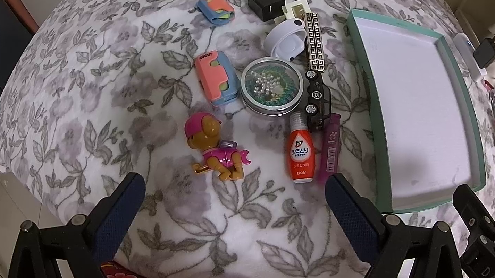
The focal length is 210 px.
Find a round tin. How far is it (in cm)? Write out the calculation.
Position in the image: (272, 84)
Endpoints: (241, 87), (303, 87)
Apparent size = 303 − 241 = 62 px
Real size ≈ 6.7 cm
Distance = focal length × real size ÷ apparent size = 210 × 6.7 ÷ 62 = 22.7 cm
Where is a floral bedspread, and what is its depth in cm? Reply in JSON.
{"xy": [102, 92], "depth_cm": 28.2}
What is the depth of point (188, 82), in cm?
27.2
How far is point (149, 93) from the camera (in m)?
0.271
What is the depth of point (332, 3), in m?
0.318
